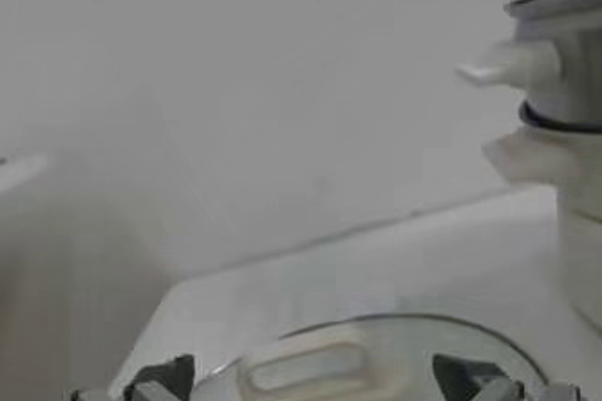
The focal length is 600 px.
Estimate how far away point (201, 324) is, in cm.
61.1
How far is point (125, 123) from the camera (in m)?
0.71
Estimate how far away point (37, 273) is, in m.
0.78
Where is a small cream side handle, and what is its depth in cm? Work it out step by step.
Pixel: (521, 64)
Endpoints: (458, 68), (561, 63)
Size in pixels = sqrt((561 - 458)**2 + (68 - 63)**2) = 103 px
Real size ~ 6.3 cm
Distance = focal length * real size / size in pixels = 600 * 6.3 / 103 = 36.7 cm
